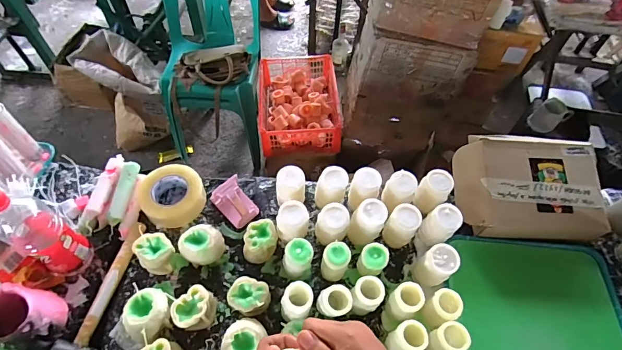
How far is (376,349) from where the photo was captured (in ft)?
1.158

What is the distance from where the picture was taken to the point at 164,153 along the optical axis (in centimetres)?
170.2

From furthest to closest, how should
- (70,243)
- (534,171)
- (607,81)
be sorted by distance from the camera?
(607,81), (534,171), (70,243)

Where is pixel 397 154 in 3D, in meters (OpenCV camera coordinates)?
(0.361, -0.084, 1.533)

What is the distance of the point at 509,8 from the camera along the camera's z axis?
1225 mm

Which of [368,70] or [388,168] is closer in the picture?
[368,70]

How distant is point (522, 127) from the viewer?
1528mm

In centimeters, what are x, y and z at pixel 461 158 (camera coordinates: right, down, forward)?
(33.4, -3.6, 81.4)

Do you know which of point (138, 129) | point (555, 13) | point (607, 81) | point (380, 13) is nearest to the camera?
point (380, 13)

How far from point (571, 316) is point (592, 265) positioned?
4.81 inches

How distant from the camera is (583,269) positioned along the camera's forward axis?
0.759 metres

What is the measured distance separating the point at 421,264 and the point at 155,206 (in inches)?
21.73

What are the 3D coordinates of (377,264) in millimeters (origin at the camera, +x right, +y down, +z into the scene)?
(124, 166, 681)

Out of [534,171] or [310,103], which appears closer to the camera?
[534,171]

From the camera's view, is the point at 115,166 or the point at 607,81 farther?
the point at 607,81

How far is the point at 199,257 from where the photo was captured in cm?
69.6

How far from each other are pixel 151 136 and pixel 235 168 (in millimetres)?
403

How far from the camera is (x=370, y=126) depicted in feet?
4.679

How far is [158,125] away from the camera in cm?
164.4

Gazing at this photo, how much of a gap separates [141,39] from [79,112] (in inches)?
24.09

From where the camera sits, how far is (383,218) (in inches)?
28.30

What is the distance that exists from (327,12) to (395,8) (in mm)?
1129

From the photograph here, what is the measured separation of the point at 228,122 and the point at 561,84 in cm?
181.2
